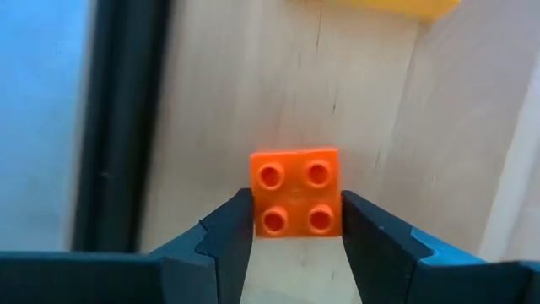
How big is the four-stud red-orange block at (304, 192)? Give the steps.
Physical size ~ 3.0 cm
Edge pixels: (253, 196), (339, 191)
Size in the image = sqrt((339 - 253)**2 + (196 - 191)**2) = 86 px
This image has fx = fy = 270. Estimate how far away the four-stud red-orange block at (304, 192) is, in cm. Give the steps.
Depth = focal length * physical size / size in the image = 270 * 3.0 / 86 = 9.4 cm
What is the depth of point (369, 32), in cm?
11.1
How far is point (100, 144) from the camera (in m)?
0.110
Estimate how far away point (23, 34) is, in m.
0.118
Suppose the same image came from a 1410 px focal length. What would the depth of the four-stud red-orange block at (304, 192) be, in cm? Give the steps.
Depth = focal length * physical size / size in the image = 1410 * 3.0 / 86 = 49.2 cm
